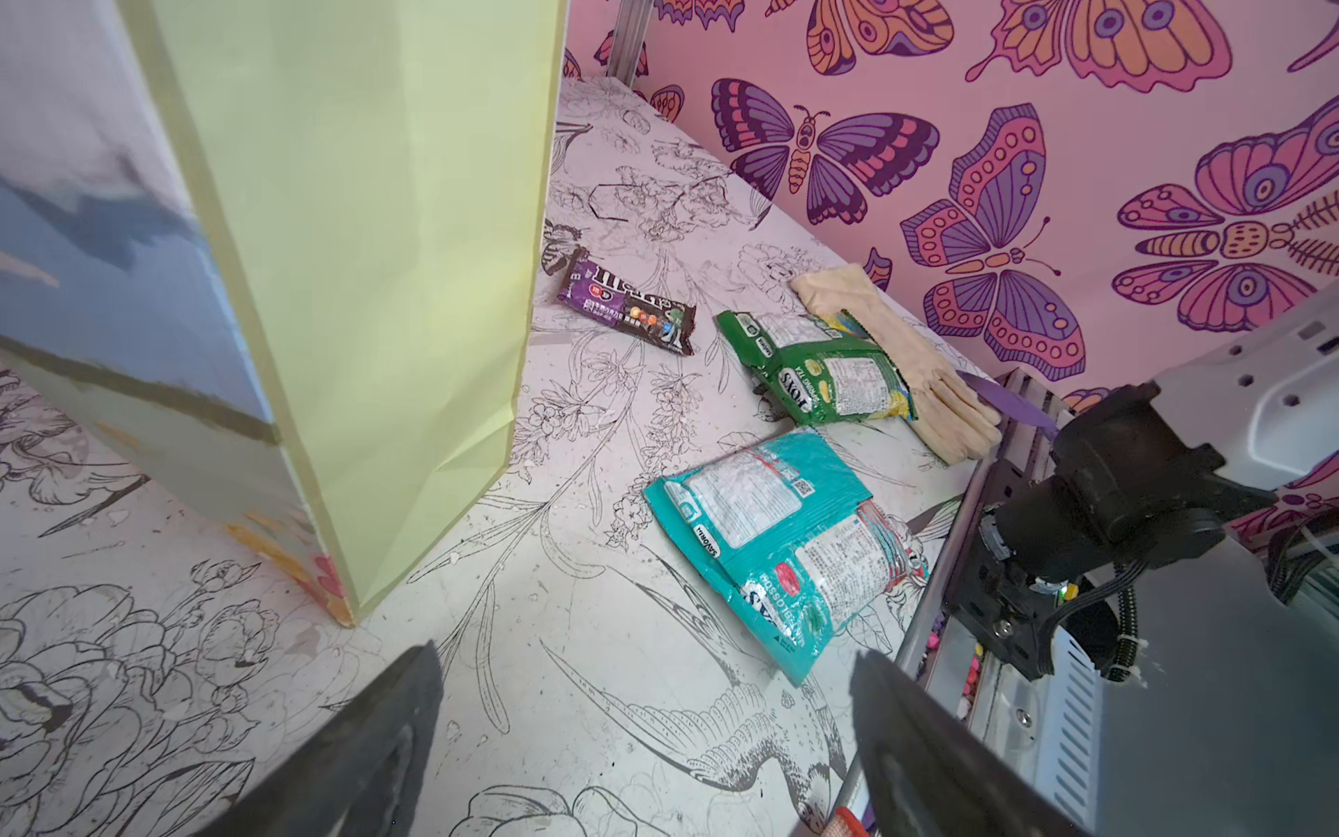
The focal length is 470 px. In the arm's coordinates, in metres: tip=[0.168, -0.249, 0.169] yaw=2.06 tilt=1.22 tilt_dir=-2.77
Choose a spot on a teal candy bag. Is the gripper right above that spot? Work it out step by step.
Teal candy bag: at (774, 518)
Going straight down, the gripper lands at: (534, 777)
Offset right in the picture ≈ 0.124 m
Offset up in the picture ≈ 0.123 m
Picture right, in the arm's axes = (cos(yaw), sin(yaw)) = (cos(2.06), sin(2.06)) = (-0.470, 0.883)
Picture up, in the arm's axes = (-sin(yaw), cos(yaw)) = (-0.883, -0.470)
Move = offset right × picture right + offset up × picture up = 0.124 × (-0.470, 0.883) + 0.123 × (-0.883, -0.470) = (-0.167, 0.052) m
Target = tip + move = (0.168, -0.249) + (-0.167, 0.052) = (0.001, -0.197) m
Distance to move = √((-0.167)² + 0.052²) = 0.175 m
Lined up (within 0.02 m)? 0.175 ≥ 0.02, so no
